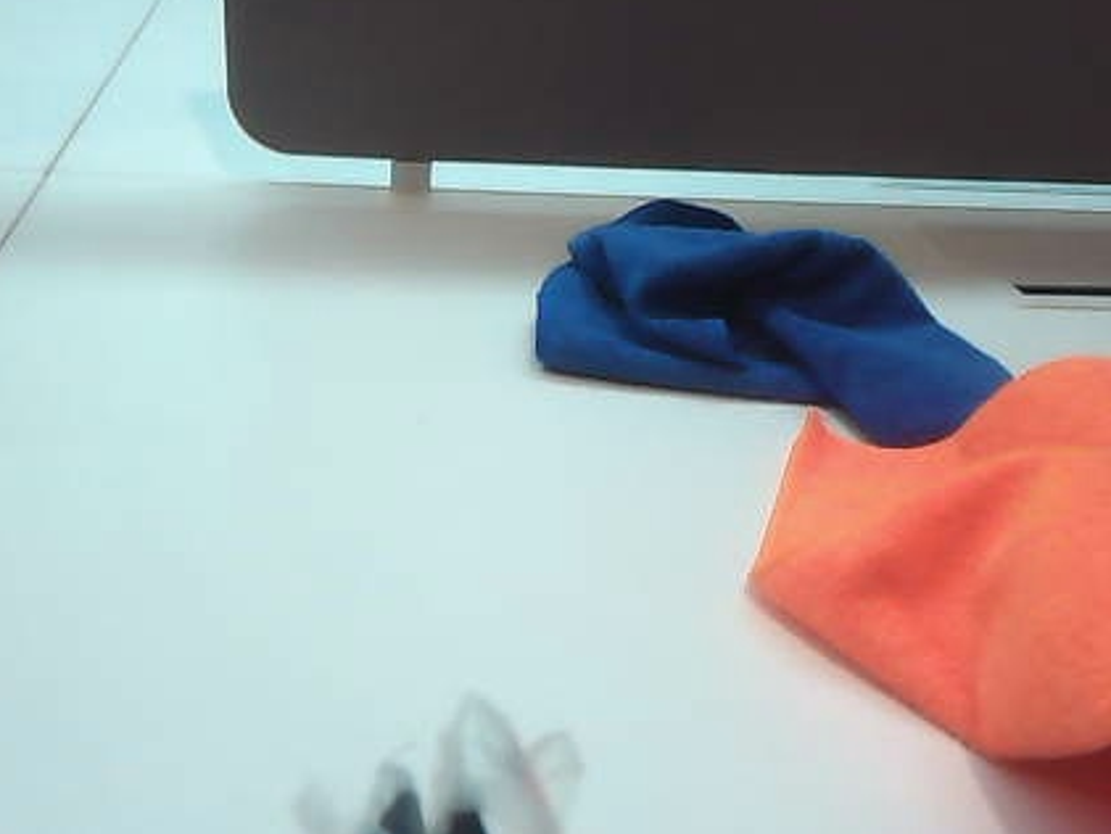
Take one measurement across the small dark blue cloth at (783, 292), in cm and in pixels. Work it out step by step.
Physical size ≈ 7.7 cm
Opposite edges: (760, 397), (798, 230)
Size in the image = √((798 − 760)² + (397 − 230)²) = 171 px
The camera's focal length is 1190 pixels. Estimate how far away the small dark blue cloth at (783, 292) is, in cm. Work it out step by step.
Depth = focal length × physical size ÷ size in the image = 1190 × 7.7 ÷ 171 = 53.6 cm
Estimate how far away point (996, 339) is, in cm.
58.7
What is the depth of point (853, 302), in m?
0.532
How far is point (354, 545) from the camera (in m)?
0.393
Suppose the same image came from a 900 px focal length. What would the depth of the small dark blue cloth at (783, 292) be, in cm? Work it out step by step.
Depth = focal length × physical size ÷ size in the image = 900 × 7.7 ÷ 171 = 40.5 cm
